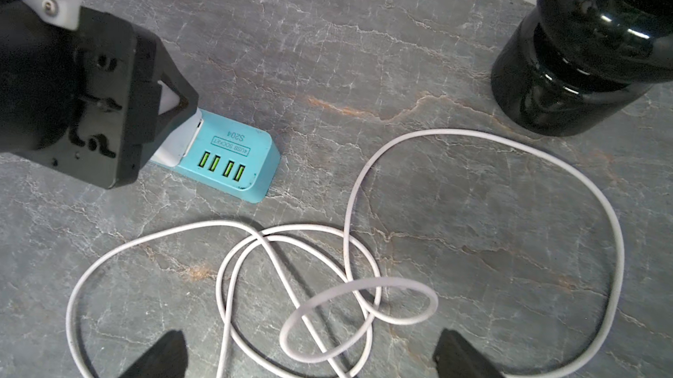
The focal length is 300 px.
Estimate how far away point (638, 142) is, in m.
0.223
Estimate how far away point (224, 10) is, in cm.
30.5
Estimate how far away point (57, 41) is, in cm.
10.3
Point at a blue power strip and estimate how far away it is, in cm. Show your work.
Pixel: (230, 160)
Endpoints: (216, 188), (242, 123)
Size in the image = √((242 − 216)² + (188 − 123)²) = 70 px
True size ≈ 5.1 cm
Distance from the camera = focal length × true size / size in the image = 300 × 5.1 / 70 = 21.9 cm
